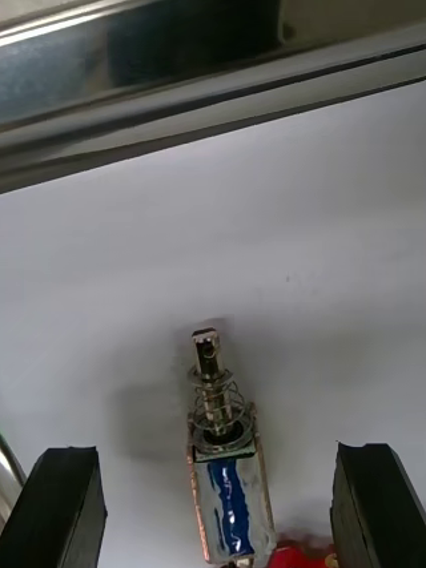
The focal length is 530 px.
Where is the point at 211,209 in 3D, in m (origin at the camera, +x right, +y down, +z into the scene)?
(0.000, -0.015, 0.101)

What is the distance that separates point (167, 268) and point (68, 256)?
0.02m

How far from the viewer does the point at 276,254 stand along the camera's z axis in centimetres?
10.6

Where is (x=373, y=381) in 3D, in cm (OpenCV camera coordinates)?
(3.6, 2.2, 12.2)

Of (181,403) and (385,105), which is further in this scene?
(181,403)

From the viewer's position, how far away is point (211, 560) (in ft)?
0.40

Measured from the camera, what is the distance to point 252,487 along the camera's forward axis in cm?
11.5

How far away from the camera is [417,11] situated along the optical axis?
62 millimetres

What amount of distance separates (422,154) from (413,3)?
41mm

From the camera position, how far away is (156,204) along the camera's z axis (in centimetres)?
10.1

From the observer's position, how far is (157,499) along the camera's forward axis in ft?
0.45

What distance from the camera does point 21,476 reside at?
0.428 ft

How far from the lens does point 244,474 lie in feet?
0.37

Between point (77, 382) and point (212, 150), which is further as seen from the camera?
point (77, 382)

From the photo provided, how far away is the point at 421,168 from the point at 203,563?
11.5cm

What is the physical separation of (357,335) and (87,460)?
0.06 m

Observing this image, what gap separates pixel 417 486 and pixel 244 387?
0.179 feet

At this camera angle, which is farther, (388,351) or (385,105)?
(388,351)

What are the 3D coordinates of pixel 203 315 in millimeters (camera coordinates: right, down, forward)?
(-2, 6, 112)

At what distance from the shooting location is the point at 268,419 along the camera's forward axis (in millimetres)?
125

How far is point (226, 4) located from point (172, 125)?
0.03 m
